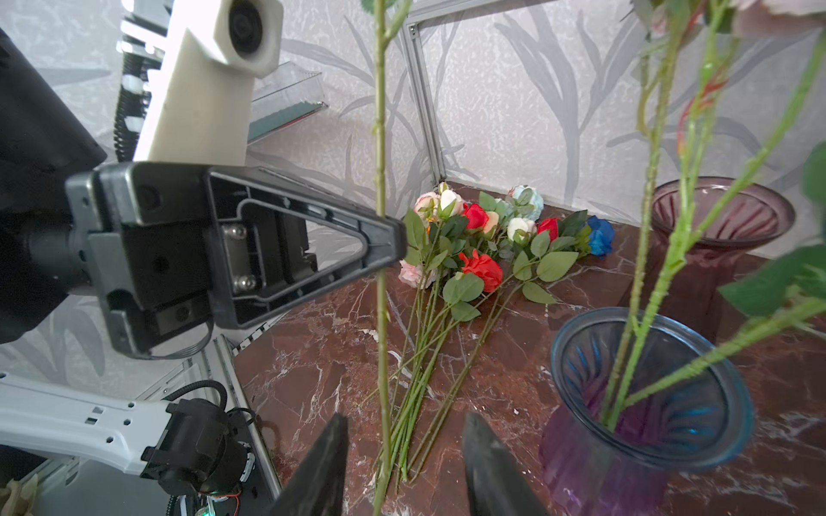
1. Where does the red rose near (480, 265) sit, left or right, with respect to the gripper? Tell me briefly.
Right, that's it.
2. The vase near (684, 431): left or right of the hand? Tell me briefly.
right
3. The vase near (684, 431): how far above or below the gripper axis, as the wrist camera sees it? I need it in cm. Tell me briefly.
Jog 8.4 centimeters down.
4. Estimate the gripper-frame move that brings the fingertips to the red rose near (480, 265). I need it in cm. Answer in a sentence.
The gripper should go 13.9 centimeters right, 14.6 centimeters down and 37.9 centimeters forward.
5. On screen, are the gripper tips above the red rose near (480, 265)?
No.
